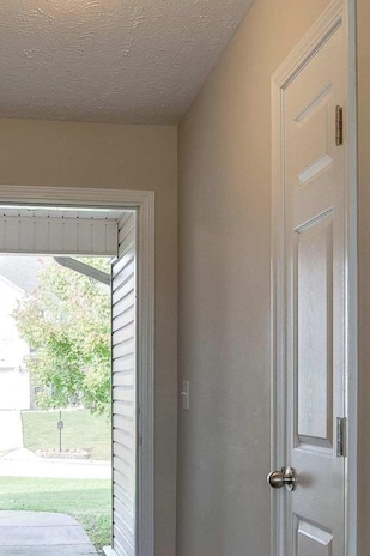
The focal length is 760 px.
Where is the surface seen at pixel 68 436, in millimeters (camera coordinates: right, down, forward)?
(-1432, 1953, 9169)

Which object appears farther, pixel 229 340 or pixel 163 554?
pixel 163 554

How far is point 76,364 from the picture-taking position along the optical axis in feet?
29.8

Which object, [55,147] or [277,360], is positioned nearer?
[277,360]

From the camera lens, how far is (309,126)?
2.18m

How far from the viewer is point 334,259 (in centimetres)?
195

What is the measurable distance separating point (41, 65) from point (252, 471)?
179 cm

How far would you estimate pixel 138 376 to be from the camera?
3.70m

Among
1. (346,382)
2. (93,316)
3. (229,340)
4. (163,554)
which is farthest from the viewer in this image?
(93,316)

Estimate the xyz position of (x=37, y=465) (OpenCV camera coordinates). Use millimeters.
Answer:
(-1808, 2293, 9045)

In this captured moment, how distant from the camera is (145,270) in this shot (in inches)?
148

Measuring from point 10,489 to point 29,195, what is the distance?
5769 mm

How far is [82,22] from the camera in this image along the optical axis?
2800mm

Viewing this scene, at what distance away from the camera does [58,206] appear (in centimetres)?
370

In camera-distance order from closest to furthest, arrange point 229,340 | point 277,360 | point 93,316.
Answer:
1. point 277,360
2. point 229,340
3. point 93,316

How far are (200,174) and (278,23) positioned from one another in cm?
99

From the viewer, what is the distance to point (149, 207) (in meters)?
3.80

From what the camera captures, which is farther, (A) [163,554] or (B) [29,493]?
(B) [29,493]

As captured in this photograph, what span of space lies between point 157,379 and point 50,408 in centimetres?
573

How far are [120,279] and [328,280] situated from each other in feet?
10.0

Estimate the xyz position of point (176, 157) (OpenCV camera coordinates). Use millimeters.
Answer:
(-47, -578, 3873)

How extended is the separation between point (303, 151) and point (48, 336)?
723 centimetres

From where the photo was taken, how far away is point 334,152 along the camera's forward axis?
198cm
